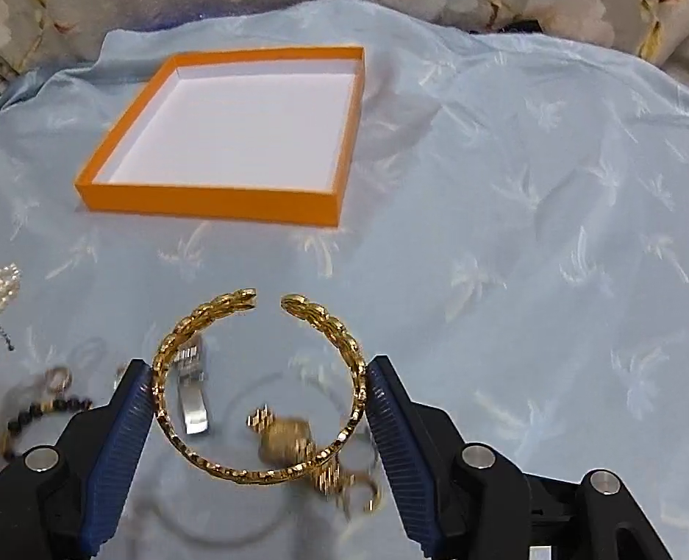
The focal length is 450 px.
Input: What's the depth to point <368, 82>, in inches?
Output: About 16.3in from the camera.
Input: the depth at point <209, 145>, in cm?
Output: It's about 37.5cm away.
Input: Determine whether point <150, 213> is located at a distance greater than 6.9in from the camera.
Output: yep
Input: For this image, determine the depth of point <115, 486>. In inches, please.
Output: Depth: 2.9in.
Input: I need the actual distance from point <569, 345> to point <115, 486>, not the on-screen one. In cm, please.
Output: I'd say 23.1cm.
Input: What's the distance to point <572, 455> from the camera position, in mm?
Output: Somewhere near 189mm.
